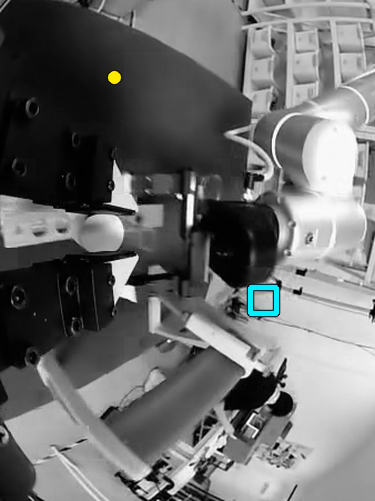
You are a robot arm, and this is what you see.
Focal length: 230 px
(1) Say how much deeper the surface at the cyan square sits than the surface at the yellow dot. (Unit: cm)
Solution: 227.8 cm, approximately.
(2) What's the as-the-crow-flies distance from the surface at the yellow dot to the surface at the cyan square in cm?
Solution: Just about 263.9 cm.
